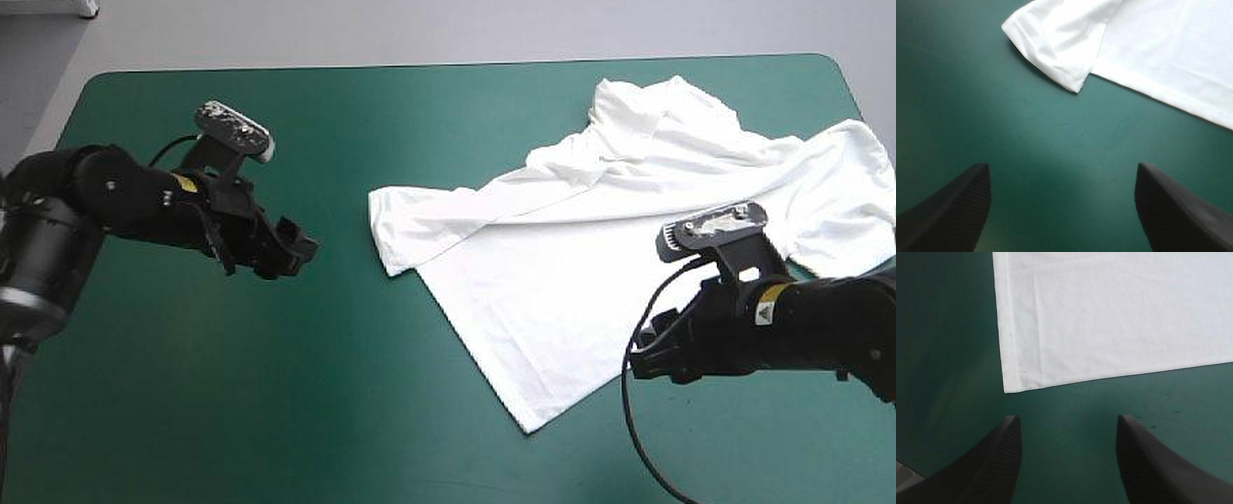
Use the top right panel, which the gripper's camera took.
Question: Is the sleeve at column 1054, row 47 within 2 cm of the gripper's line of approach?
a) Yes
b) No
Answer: b)

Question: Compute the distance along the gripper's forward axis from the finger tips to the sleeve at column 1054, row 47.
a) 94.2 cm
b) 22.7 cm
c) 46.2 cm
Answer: b)

